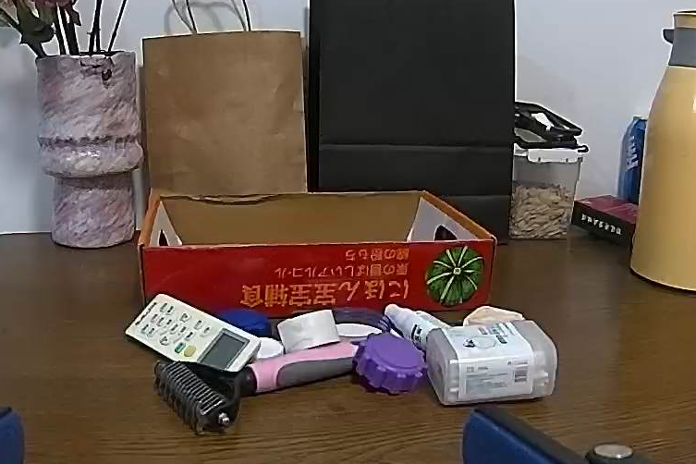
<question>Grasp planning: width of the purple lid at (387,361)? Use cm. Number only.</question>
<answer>5.2</answer>
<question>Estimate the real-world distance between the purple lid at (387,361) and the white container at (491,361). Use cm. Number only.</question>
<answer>7.5</answer>
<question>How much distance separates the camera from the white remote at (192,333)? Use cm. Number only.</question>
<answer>54.2</answer>
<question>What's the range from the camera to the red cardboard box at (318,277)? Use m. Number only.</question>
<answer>0.619</answer>
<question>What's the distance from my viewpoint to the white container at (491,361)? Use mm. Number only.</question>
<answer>450</answer>
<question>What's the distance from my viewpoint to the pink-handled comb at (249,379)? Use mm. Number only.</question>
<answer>481</answer>
